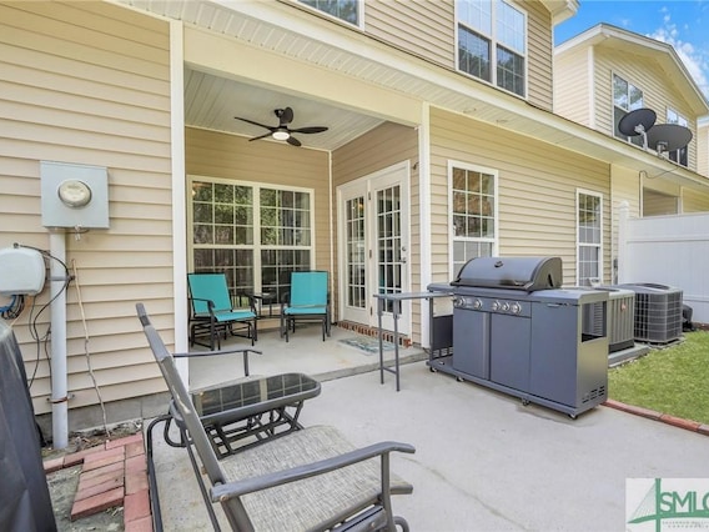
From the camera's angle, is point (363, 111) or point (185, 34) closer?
point (185, 34)

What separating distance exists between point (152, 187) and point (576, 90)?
8816 millimetres

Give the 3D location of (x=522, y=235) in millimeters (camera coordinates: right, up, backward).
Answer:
(2747, 501, -5747)

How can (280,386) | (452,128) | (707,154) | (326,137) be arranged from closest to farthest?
(280,386) < (452,128) < (326,137) < (707,154)

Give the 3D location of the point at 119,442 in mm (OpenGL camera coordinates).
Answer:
(-1622, -1217, -2417)

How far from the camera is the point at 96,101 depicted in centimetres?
267

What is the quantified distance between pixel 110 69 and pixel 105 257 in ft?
4.78

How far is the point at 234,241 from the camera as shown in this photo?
5.54 meters

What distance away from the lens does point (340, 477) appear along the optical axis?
1.42 metres

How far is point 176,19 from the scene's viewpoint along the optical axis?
293cm

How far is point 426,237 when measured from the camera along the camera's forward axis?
14.8ft

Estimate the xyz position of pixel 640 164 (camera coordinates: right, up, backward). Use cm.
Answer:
(588, 209, -721)

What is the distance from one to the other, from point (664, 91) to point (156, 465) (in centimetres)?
1343

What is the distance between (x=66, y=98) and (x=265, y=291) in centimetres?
368

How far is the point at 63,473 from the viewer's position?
2.11 metres

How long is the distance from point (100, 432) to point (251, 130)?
4.31 meters

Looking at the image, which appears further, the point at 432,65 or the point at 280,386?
the point at 432,65

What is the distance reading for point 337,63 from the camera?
3.58m

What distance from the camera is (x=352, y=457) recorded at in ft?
3.65

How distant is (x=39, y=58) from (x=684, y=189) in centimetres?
1336

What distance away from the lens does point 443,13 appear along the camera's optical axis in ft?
16.1

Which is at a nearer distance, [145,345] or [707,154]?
[145,345]

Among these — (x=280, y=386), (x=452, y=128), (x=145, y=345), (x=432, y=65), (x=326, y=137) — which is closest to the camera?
(x=280, y=386)
